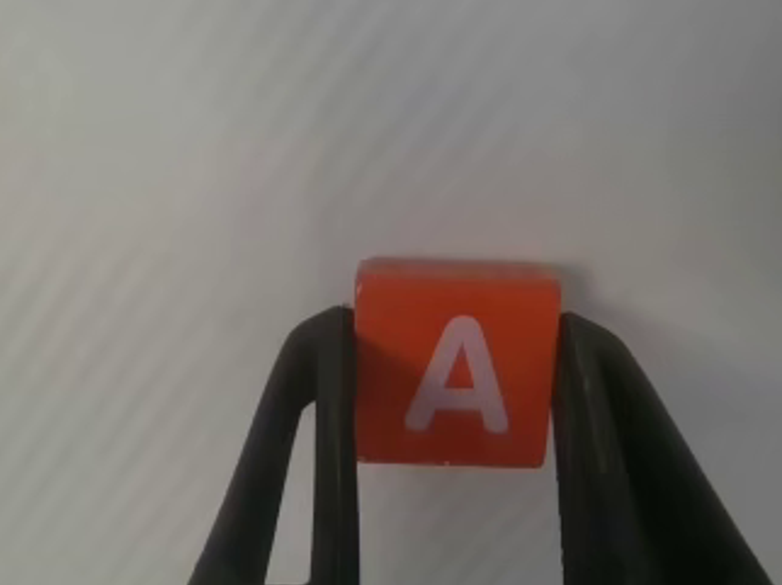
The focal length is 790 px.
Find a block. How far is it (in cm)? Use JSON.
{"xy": [452, 316], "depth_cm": 11.3}
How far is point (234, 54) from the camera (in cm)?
11.9
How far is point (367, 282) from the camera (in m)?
0.113
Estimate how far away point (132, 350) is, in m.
0.133
